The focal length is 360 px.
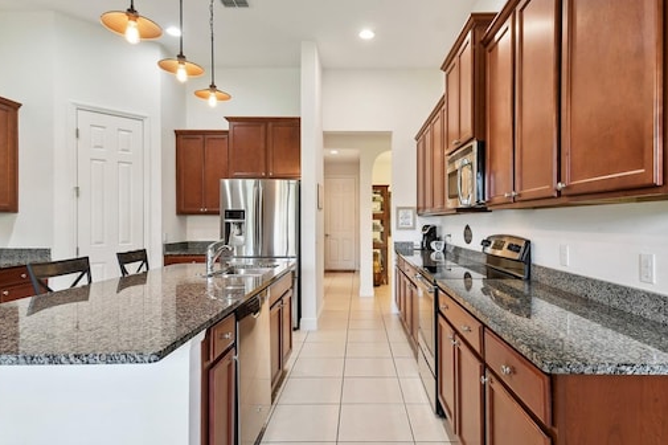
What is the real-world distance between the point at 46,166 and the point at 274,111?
2.64 m

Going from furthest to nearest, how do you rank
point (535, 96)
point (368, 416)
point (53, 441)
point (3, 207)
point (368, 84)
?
point (368, 84)
point (3, 207)
point (368, 416)
point (535, 96)
point (53, 441)

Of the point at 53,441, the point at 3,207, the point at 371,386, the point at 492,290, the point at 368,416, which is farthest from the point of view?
the point at 3,207

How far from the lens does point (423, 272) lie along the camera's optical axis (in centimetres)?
267

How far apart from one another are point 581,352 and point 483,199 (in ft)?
4.49

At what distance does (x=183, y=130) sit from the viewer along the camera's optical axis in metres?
5.02

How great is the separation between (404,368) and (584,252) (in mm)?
1915

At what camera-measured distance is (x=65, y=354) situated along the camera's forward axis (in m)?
1.09

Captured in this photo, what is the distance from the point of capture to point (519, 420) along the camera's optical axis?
1.10 m

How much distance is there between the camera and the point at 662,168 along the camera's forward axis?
0.89 metres

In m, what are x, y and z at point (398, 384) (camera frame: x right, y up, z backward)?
(0.52, -1.26, -2.80)

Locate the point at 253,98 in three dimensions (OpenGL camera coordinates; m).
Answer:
(-1.12, 1.75, -5.24)

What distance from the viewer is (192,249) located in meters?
5.22

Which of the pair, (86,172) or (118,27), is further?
(86,172)

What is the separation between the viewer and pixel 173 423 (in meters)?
1.24

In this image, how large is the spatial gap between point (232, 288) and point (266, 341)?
17.4 inches

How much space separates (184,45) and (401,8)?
109 inches

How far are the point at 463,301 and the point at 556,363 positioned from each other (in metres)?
0.77

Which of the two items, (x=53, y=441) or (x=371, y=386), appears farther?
(x=371, y=386)

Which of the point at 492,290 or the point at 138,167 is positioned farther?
the point at 138,167

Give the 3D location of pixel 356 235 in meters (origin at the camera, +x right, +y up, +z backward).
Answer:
(0.60, -0.31, -8.98)

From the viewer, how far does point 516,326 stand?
48.3 inches

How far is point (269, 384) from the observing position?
90.4 inches
